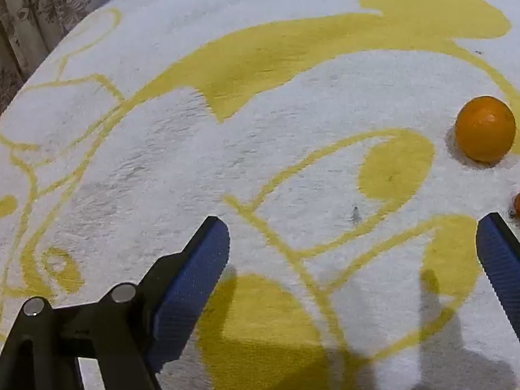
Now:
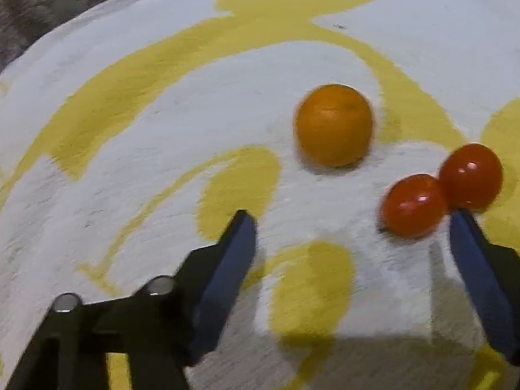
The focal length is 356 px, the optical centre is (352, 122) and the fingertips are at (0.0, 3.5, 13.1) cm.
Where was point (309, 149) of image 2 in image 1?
[462, 143]
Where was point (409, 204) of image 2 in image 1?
out of view
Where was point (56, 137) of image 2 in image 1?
[195, 75]
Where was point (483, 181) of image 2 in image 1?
out of view
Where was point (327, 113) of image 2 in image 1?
[491, 117]
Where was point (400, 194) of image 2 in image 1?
out of view
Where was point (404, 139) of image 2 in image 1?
out of view
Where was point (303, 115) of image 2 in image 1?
[466, 114]
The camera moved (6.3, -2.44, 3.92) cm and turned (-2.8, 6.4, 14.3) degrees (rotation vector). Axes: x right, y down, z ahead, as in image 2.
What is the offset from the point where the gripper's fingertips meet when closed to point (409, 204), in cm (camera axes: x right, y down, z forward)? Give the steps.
In image 1: out of view, so can't triangulate
Depth ≈ 13.5 cm
Right of the camera = (x - centre x) × depth / focal length = (409 - 352) × 13.5 / 356 = 2.2 cm
Down from the camera = (y - centre y) × depth / focal length = (204 - 122) × 13.5 / 356 = 3.1 cm
Offset = (right, down, depth) - fingertips = (2.2, 3.1, 13.5) - (0.0, 3.5, 13.1) = (2.2, -0.4, 0.4) cm
Would the fingertips close on that exact spot? maybe
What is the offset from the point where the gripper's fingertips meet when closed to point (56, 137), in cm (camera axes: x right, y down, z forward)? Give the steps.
In image 1: (195, 75)
Lens distortion: too large to triangulate
Depth ≈ 18.5 cm
Right of the camera ≈ -20.7 cm
Down from the camera ≈ 1.0 cm
Offset = (right, down, depth) - fingertips = (-20.7, 1.0, 18.5) - (0.0, 3.5, 13.1) = (-20.7, -2.5, 5.4) cm
Would the fingertips close on that exact spot? no
